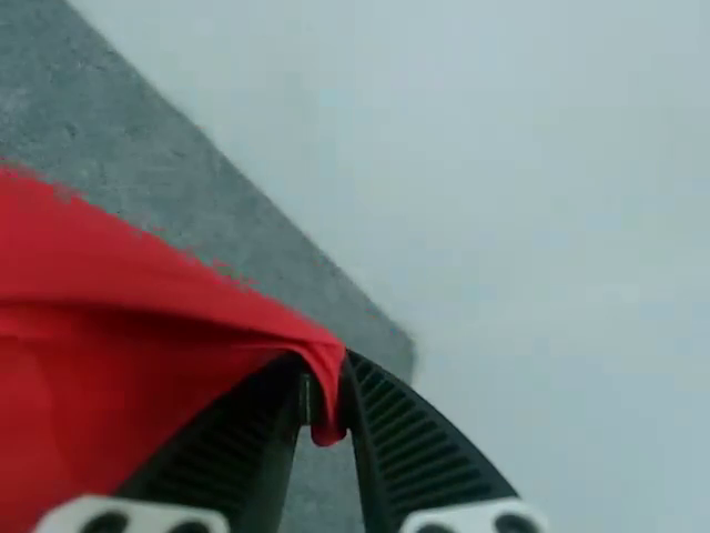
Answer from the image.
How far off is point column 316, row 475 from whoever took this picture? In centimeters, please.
49.1 centimeters
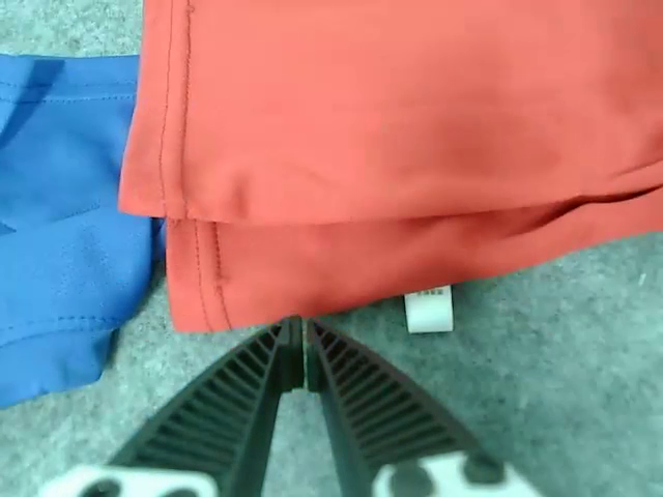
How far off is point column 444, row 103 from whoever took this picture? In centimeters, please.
16.2 centimeters
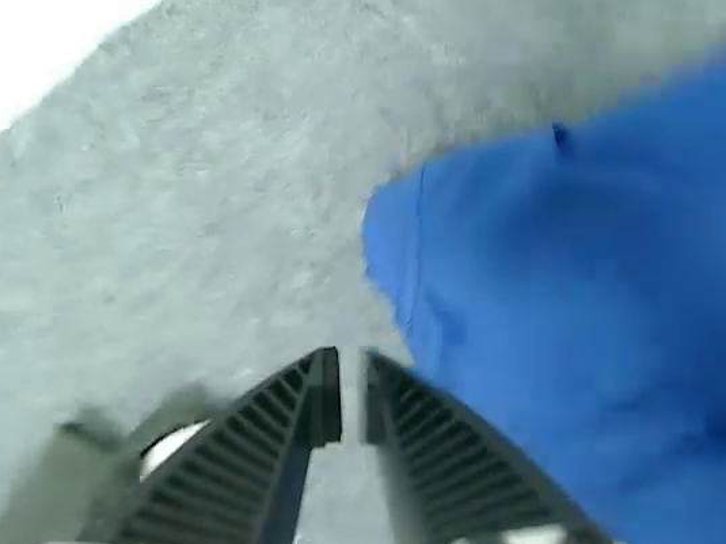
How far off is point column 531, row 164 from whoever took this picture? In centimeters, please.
23.5 centimeters
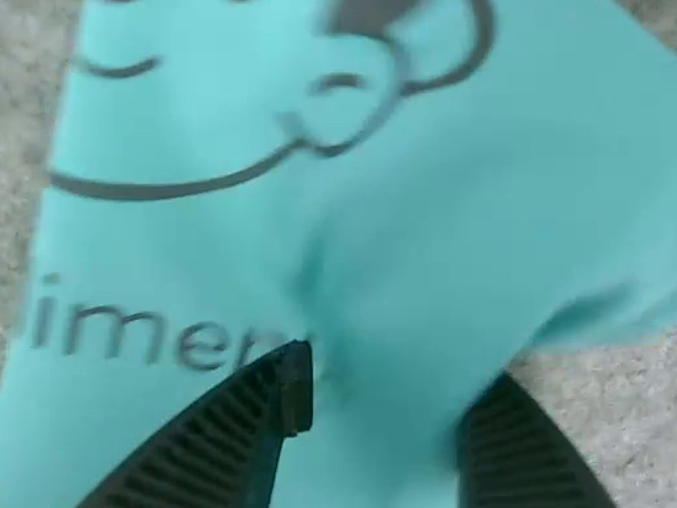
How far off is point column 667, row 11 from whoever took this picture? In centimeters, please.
15.3 centimeters
